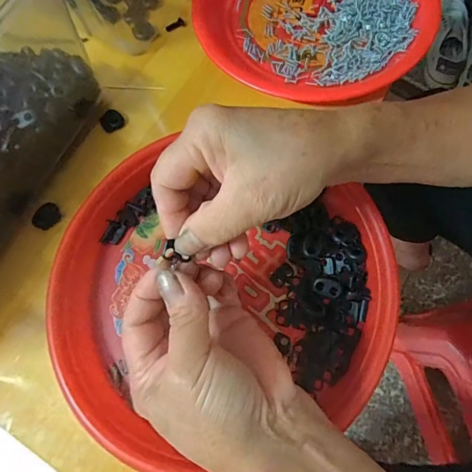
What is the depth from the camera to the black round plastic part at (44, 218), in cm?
33.0
